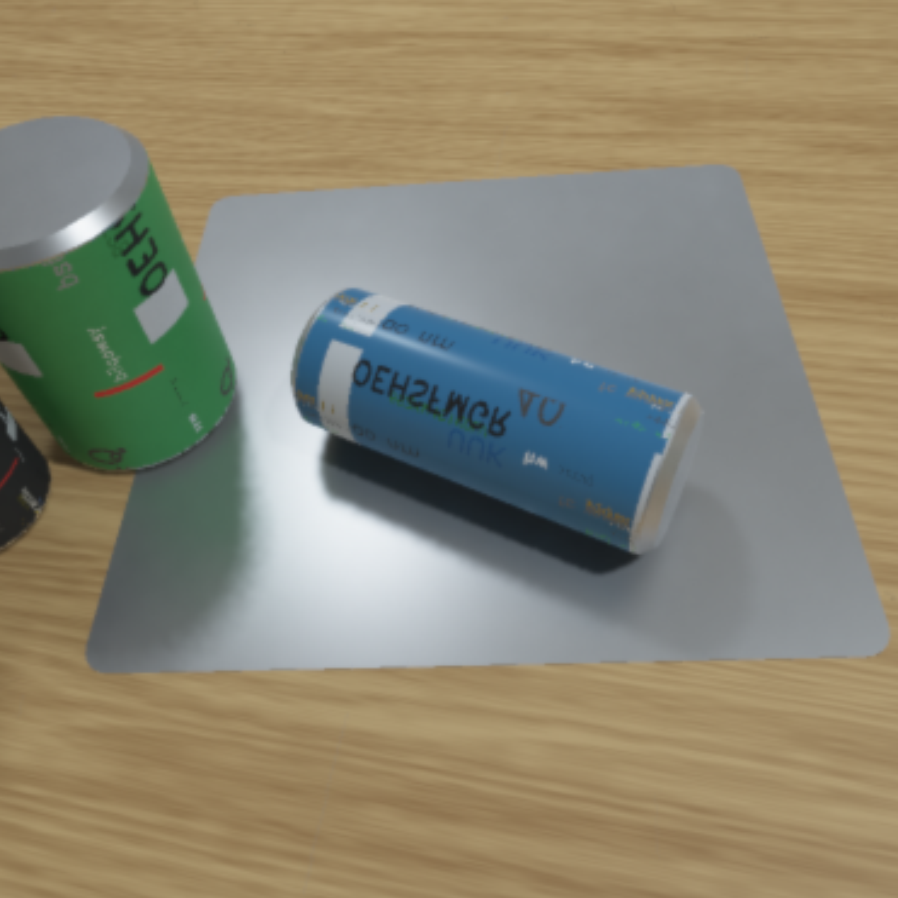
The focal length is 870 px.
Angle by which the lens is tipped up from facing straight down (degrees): 36
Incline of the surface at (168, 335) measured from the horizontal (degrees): 90
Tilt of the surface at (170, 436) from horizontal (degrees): 90
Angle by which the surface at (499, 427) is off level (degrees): 41
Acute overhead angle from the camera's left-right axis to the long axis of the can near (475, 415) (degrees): 28
